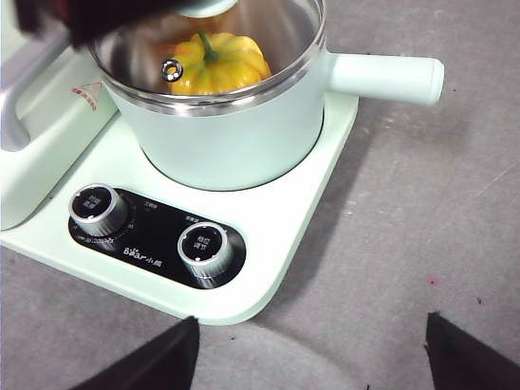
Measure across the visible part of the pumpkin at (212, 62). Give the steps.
Real span ~ 6.2 cm
Edge pixels: (180, 64), (265, 60)
Span in the image = sqrt((265 - 180)**2 + (64 - 60)**2) = 85 px
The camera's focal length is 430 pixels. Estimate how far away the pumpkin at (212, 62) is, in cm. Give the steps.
Depth = focal length * real span / span in the image = 430 * 6.2 / 85 = 31.4 cm
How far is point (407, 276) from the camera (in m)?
0.34
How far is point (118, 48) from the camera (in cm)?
29.9
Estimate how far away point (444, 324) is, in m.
0.11
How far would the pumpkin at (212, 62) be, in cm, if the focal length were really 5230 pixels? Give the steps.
Depth = focal length * real span / span in the image = 5230 * 6.2 / 85 = 381.5 cm
